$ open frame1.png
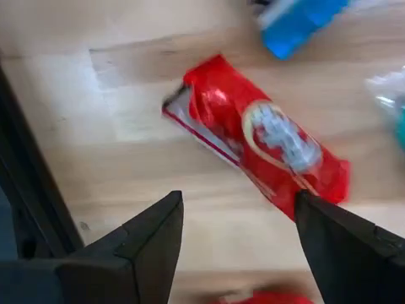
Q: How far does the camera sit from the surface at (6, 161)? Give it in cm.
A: Approx. 13.1 centimetres
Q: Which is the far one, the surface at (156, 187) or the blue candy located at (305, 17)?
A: The surface at (156, 187)
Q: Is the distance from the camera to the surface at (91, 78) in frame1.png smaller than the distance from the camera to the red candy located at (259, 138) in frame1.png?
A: No
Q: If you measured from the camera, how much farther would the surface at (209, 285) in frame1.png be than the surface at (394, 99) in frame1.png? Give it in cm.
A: Approx. 7.2 centimetres
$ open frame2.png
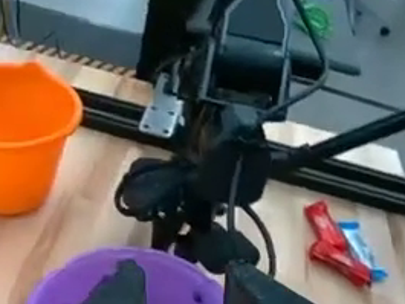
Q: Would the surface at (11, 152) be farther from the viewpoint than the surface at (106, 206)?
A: No
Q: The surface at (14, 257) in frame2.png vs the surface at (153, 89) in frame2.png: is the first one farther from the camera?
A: No
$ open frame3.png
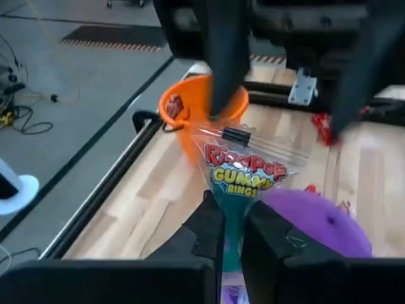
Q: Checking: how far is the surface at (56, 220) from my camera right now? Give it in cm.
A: Approx. 157.4 centimetres
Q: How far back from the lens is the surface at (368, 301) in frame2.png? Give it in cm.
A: Approx. 61.7 centimetres
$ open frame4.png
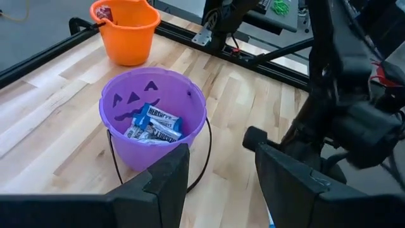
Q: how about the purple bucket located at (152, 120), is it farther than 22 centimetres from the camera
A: Yes
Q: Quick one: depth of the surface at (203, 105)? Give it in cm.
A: Approx. 36.3 centimetres
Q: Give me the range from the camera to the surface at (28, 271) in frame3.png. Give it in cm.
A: Approx. 3.6 centimetres
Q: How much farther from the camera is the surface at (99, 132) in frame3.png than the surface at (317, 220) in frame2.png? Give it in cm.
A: 138.8 centimetres
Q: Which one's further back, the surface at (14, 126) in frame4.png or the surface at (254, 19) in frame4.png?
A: The surface at (254, 19) in frame4.png
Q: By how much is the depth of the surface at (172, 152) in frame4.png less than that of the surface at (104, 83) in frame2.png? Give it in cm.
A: 77.2 centimetres
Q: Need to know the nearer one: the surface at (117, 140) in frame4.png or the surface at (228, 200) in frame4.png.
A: The surface at (117, 140) in frame4.png
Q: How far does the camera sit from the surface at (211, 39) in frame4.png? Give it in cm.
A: Approx. 72.0 centimetres
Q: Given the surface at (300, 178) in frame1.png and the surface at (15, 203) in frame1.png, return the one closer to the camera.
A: The surface at (300, 178) in frame1.png
